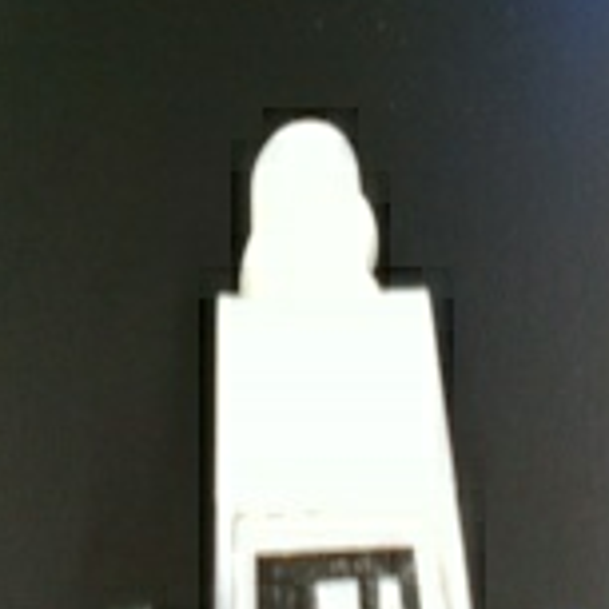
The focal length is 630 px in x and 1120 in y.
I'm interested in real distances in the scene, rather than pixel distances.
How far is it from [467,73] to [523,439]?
6.0 cm

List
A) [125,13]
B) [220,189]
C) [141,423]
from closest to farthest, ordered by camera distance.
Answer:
[141,423] < [220,189] < [125,13]

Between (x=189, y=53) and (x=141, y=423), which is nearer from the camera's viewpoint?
(x=141, y=423)

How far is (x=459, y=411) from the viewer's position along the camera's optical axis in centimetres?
11.9

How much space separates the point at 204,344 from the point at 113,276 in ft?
0.071

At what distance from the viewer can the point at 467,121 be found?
14.9cm

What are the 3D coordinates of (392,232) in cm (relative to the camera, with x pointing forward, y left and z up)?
(13.5, -1.9, 0.9)

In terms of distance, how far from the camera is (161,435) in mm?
115

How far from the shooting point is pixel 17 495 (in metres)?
0.110

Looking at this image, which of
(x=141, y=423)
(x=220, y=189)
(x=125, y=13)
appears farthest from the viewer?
(x=125, y=13)

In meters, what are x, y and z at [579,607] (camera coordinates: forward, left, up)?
(0.106, -0.046, -0.029)

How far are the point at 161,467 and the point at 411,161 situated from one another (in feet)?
0.225

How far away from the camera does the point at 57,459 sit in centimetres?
11.3

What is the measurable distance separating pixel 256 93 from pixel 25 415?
0.216 feet

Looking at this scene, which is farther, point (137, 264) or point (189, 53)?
point (189, 53)

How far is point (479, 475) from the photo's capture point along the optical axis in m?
0.114

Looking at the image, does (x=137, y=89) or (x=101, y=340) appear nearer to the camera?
(x=101, y=340)

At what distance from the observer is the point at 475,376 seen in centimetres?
12.2

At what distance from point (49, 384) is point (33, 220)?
0.025 metres

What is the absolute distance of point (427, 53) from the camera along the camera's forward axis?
158 millimetres

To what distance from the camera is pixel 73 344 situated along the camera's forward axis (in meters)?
0.122

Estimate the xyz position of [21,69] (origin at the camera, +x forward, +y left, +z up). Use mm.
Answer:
(150, 67, 31)
